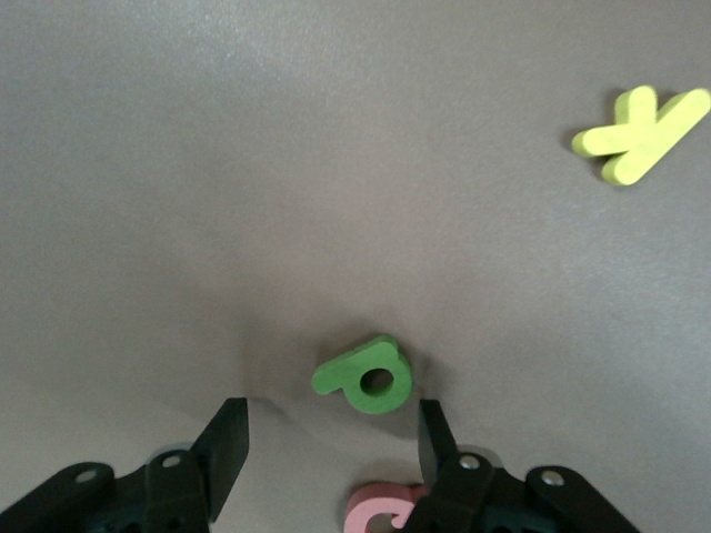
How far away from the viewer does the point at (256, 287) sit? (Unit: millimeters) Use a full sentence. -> Along the camera's viewing axis, the point at (256, 287) is 150 millimeters out.
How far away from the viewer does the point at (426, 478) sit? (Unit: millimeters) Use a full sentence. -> Along the camera's viewing axis, the point at (426, 478) is 136 millimeters out.
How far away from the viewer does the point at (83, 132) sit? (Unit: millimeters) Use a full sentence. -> Along the camera's viewing axis, the point at (83, 132) is 144 millimeters out.
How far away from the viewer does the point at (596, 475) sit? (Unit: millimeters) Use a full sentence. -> Along the camera's viewing axis, the point at (596, 475) is 156 millimeters out.
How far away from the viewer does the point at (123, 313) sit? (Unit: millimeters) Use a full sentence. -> Along the camera's viewing axis, the point at (123, 313) is 156 millimeters out.
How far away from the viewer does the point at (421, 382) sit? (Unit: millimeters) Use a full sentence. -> Along the camera's viewing axis, the point at (421, 382) is 153 millimeters out.
